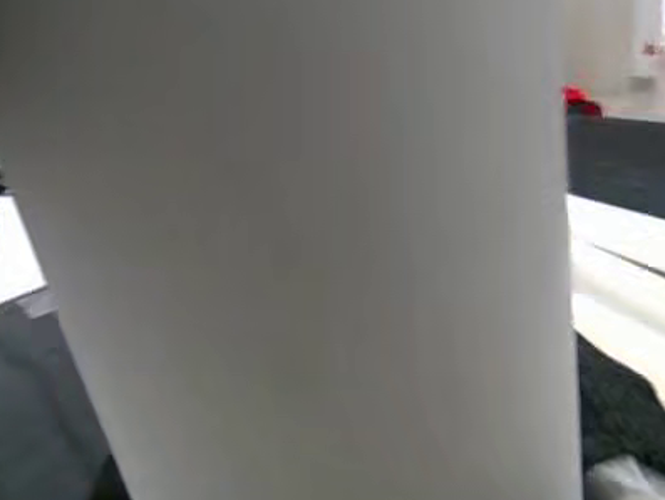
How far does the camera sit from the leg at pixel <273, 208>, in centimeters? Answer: The range from the camera to the leg at pixel <273, 208> is 4.7 centimeters.
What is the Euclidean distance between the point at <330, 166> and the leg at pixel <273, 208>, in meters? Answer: From the point at <330, 166> to the leg at pixel <273, 208> it is 0.005 meters.
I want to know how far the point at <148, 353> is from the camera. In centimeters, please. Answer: The point at <148, 353> lies at roughly 5.4 centimeters from the camera.
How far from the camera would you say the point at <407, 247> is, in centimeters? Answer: In this image, the depth of the point at <407, 247> is roughly 4.9 centimeters.
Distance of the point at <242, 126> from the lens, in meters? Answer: The distance between the lens and the point at <242, 126> is 0.044 meters.
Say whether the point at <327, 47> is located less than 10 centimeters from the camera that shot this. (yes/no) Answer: yes
